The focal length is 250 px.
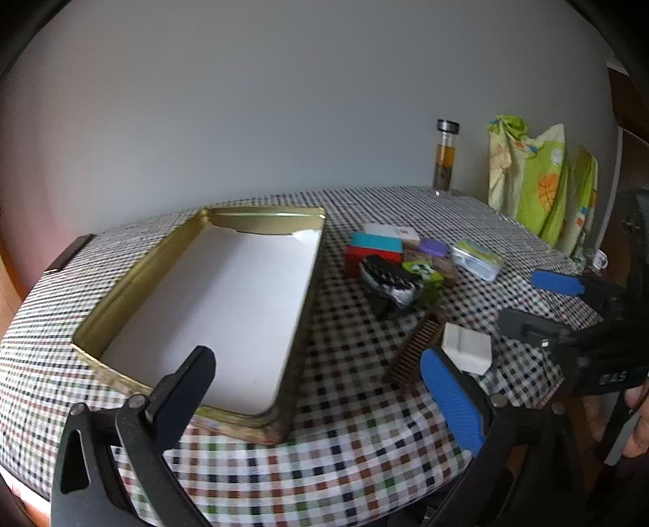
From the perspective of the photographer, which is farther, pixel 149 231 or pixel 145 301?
pixel 149 231

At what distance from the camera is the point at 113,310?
0.174m

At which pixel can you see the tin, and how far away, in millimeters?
[122,292], 188 millimeters

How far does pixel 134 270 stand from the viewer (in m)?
0.207

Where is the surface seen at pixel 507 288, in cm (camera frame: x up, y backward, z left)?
(-1.7, -26.1, -25.5)

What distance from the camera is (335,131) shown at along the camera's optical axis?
48.4 centimetres

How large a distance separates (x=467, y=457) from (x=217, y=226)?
40.3 centimetres

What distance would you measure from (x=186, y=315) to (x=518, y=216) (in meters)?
0.960

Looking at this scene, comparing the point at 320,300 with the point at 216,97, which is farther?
the point at 216,97

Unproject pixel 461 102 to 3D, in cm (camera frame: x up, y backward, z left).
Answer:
(50.0, -48.8, -41.5)

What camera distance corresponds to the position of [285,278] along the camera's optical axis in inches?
10.52

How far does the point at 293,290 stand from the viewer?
0.822 feet

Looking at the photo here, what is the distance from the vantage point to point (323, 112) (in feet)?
1.483

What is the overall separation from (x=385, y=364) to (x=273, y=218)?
0.237 metres

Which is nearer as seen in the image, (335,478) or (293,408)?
(335,478)

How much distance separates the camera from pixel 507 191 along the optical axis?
596mm

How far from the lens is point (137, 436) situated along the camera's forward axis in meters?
0.045

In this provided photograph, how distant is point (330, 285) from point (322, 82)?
1.467 feet
